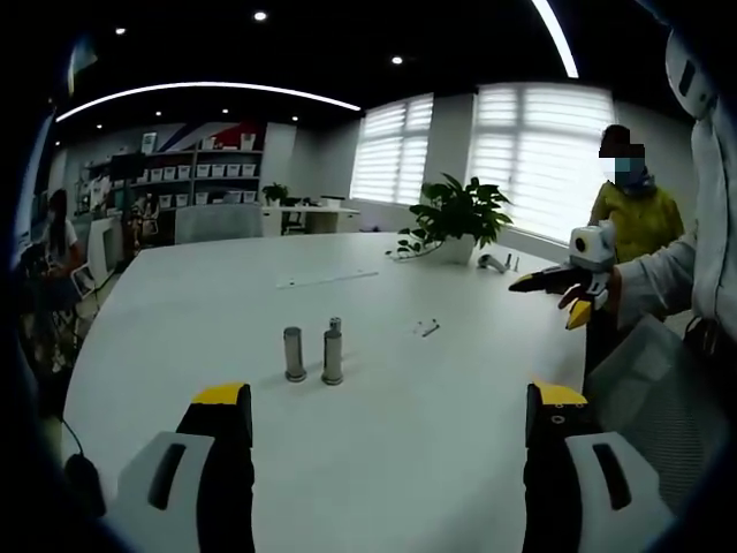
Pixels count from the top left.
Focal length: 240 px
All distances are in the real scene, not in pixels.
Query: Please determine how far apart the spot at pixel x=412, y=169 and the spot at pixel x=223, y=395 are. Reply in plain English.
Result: About 136.8 in apart.
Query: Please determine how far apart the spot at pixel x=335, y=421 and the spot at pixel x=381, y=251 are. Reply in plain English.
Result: About 31.8 in apart.
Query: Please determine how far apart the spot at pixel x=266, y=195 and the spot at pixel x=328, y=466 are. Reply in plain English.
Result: About 133.9 in apart.
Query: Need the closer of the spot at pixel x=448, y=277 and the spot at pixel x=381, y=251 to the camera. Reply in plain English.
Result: the spot at pixel x=448, y=277
